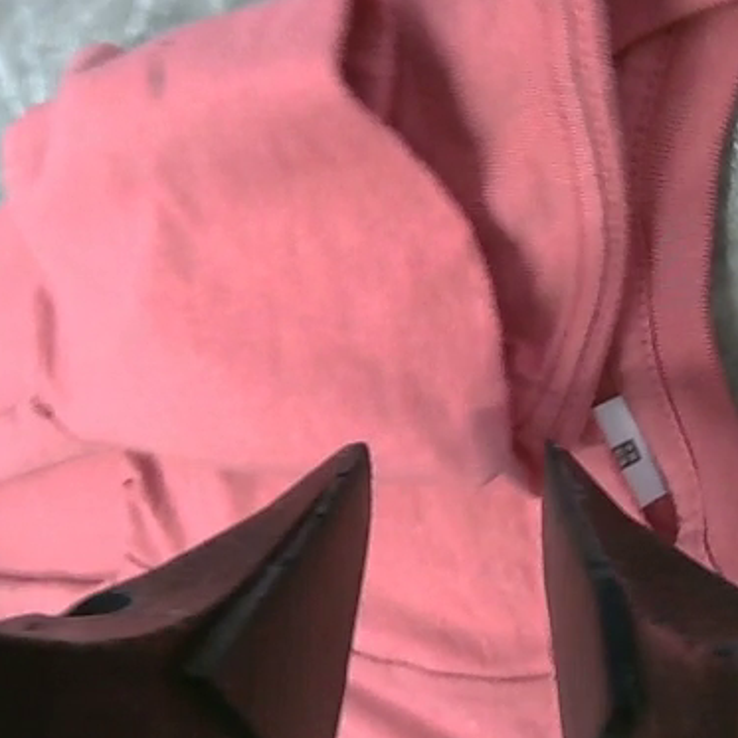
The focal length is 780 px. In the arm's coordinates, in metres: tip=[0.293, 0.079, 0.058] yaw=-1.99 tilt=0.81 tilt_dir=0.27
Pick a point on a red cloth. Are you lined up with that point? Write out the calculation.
Red cloth: at (392, 208)
Going straight down, the gripper lands at: (529, 422)
Error right in the picture ~ -0.032 m
Error up in the picture ~ 0.046 m
Picture right, in the arm's axes = (cos(yaw), sin(yaw)) = (cos(-1.99), sin(-1.99)) = (-0.407, -0.913)
Picture up, in the arm's axes = (-sin(yaw), cos(yaw)) = (0.913, -0.407)
Move = error right * picture right + error up * picture up = -0.032 * (-0.407, -0.913) + 0.046 * (0.913, -0.407) = (0.055, 0.010) m
Goal = tip + move = (0.293, 0.079) + (0.055, 0.010) = (0.348, 0.089) m
Distance to move = sqrt(0.055**2 + 0.010**2) = 0.056 m
Lined up (within 0.02 m)? 0.056 >= 0.02, so no
